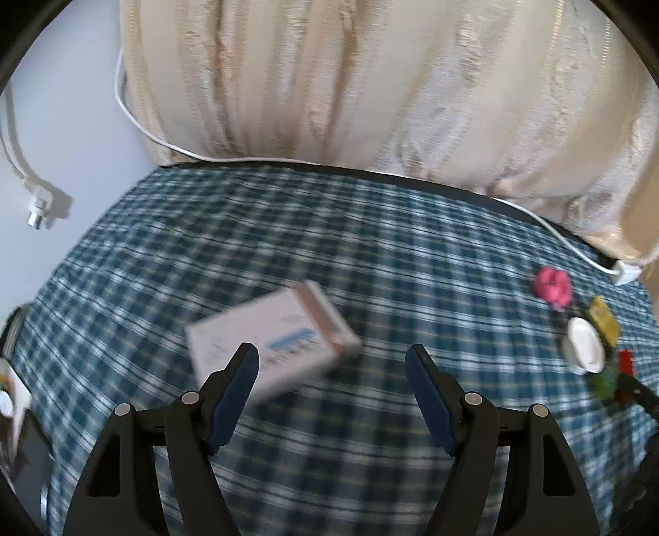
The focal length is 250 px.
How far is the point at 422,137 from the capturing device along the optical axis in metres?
0.31

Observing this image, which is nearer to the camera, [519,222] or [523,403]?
[523,403]

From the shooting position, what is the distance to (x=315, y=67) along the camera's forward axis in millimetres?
255

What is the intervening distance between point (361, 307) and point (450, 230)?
0.549 ft

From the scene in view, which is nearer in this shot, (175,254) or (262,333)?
(262,333)

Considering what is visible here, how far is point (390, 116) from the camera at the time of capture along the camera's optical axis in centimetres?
29.1

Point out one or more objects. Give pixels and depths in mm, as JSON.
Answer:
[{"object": "plaid cloth", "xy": [370, 255], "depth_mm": 241}, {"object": "white box", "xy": [271, 341], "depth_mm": 152}]

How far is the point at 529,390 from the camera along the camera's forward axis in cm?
14.7

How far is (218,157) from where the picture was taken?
14.88 inches

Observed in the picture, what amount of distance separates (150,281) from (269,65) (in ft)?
0.99

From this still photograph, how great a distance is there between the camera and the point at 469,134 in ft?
0.93

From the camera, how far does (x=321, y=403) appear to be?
0.15 metres

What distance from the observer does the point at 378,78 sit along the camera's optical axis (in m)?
0.25

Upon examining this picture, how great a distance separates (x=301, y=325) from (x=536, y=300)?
0.25 m

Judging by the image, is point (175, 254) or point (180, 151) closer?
point (175, 254)

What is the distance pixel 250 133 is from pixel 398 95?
9.04 inches

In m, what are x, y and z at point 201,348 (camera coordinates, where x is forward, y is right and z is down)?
(0.144, -0.083, 0.045)

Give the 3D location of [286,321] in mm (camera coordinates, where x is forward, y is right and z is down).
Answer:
(163, -29, 28)
